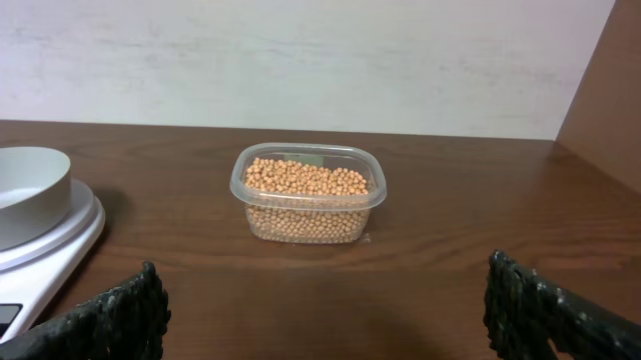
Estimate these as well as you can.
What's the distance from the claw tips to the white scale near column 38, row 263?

Approximately 0.299 meters.

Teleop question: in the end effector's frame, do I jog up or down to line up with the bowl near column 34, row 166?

Down.

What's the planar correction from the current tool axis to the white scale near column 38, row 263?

Left: 0.238 meters / down: 0.108 meters.

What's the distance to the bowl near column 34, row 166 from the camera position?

Approximately 0.321 meters.

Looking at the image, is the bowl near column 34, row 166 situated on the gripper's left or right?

Left.

